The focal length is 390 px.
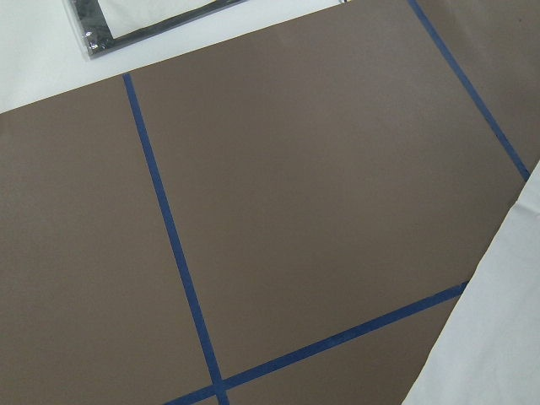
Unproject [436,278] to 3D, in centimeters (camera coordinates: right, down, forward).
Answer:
(17.6, 7.8, 41.6)

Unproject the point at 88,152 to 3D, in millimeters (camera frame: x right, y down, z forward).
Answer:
(-222, -64, 478)

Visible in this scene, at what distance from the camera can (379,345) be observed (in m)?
0.396

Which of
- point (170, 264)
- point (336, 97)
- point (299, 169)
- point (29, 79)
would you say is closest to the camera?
point (170, 264)

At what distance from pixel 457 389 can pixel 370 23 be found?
45.4 centimetres

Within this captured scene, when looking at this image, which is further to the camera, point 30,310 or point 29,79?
point 29,79

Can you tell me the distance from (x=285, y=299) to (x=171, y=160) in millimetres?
211

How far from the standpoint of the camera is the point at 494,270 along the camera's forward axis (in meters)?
0.416

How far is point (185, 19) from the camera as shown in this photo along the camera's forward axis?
67.2 centimetres

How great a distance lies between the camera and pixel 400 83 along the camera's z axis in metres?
0.498

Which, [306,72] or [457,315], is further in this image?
[306,72]

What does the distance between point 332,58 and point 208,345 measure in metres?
0.382

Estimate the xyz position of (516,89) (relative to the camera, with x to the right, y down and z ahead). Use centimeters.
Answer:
(30.9, -14.5, 49.1)

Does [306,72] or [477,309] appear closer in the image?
[477,309]

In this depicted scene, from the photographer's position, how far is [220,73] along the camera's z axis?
0.511 meters

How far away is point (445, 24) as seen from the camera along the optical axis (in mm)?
527

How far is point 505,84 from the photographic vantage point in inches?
19.41

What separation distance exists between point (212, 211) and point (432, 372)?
0.283m

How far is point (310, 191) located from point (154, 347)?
0.774ft

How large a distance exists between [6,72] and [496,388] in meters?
0.806

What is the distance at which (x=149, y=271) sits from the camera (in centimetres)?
42.8

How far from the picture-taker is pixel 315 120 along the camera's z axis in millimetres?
484

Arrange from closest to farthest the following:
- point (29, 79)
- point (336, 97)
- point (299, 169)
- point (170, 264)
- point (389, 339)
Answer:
point (389, 339)
point (170, 264)
point (299, 169)
point (336, 97)
point (29, 79)
